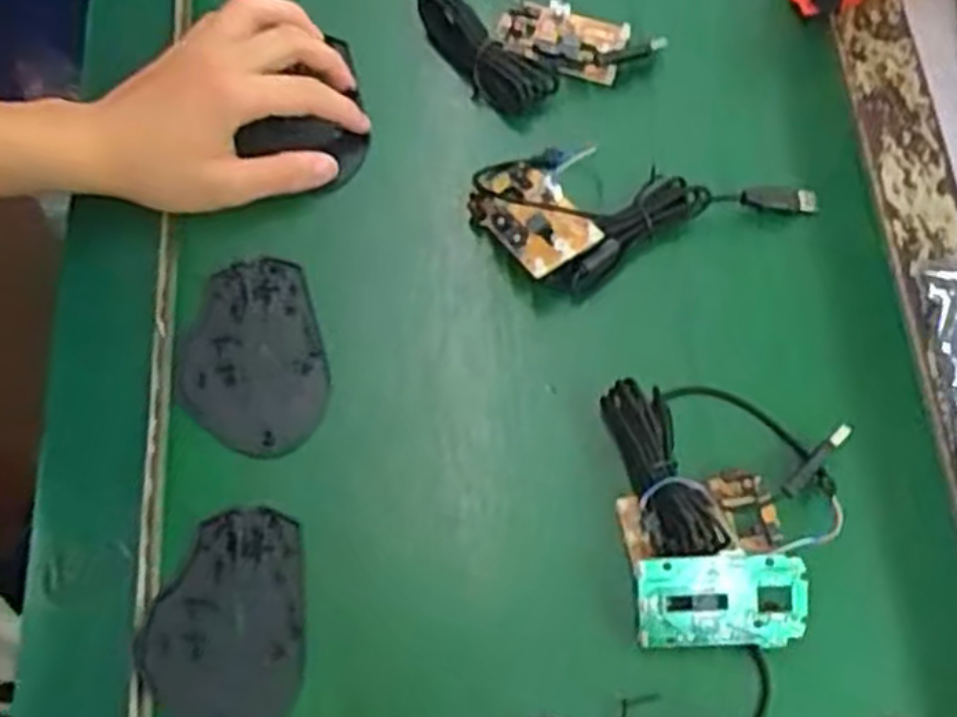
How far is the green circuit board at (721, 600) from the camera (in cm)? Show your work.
Edges: (636, 600), (808, 600)
Physical size ≈ 8.0 cm
Size in pixels = 808 − 636 = 172 px
Focal length ≈ 970 px
Depth = focal length × physical size / size in pixels = 970 × 8.0 / 172 = 45.1 cm
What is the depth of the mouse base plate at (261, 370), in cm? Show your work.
Edges: (251, 258), (252, 457)
Physical size ≈ 10.4 cm
Size in pixels = √((252 − 251)² + (457 − 258)²) = 199 px
Depth = focal length × physical size / size in pixels = 970 × 10.4 / 199 = 50.7 cm
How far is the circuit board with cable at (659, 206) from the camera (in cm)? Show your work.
Edges: (522, 270), (813, 190)
Physical size ≈ 17.0 cm
Size in pixels = √((813 − 522)² + (270 − 190)²) = 302 px
Depth = focal length × physical size / size in pixels = 970 × 17.0 / 302 = 54.6 cm
